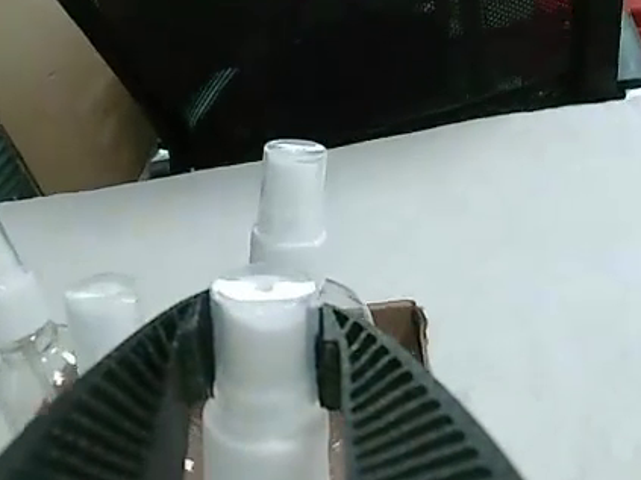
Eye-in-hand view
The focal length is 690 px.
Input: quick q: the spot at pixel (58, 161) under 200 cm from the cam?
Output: Yes
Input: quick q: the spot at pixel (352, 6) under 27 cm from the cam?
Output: No
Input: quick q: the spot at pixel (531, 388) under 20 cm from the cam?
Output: No
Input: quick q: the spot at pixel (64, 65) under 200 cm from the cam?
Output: Yes
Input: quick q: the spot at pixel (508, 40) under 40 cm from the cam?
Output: No
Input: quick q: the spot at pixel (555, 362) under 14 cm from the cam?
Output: No
